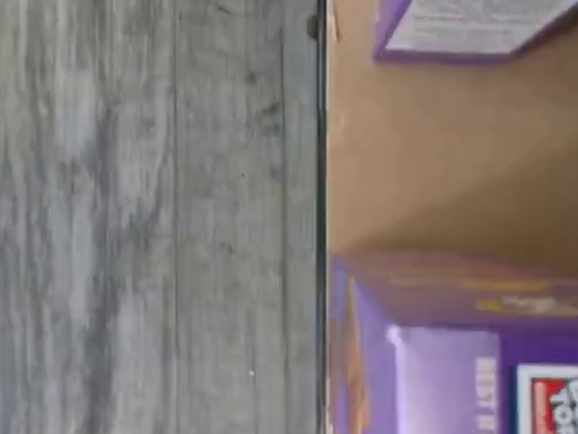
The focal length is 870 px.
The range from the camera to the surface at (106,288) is 15.0in.
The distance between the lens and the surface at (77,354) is 15.0in.
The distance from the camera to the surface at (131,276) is 15.0in.
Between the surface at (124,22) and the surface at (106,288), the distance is 4.5in.
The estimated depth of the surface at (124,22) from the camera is 15.0in.
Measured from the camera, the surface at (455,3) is 9.0in away.
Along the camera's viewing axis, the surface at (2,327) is 14.9in out.
